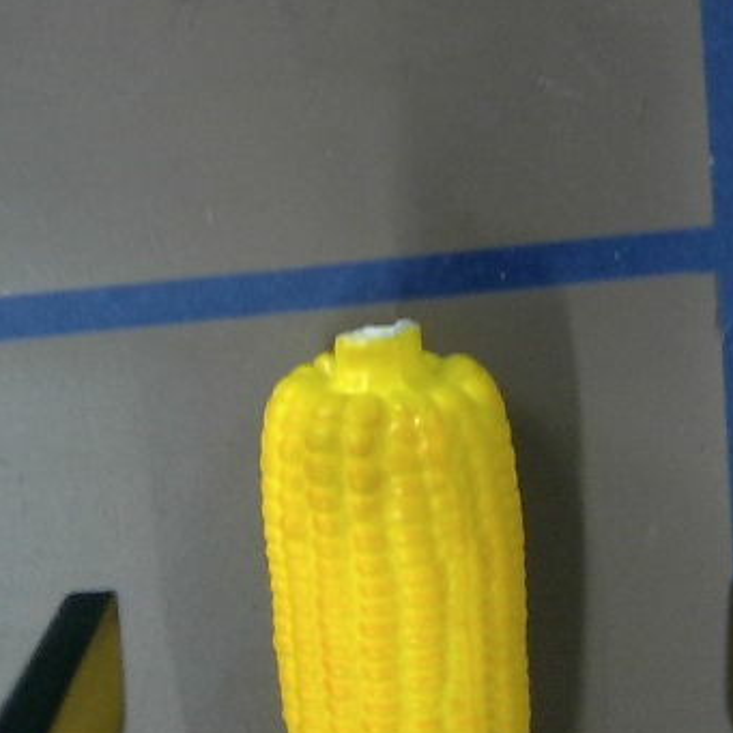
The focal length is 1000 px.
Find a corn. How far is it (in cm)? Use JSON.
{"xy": [394, 538], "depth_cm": 17.9}
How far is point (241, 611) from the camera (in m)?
0.229
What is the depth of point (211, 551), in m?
0.227
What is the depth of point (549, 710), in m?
0.230
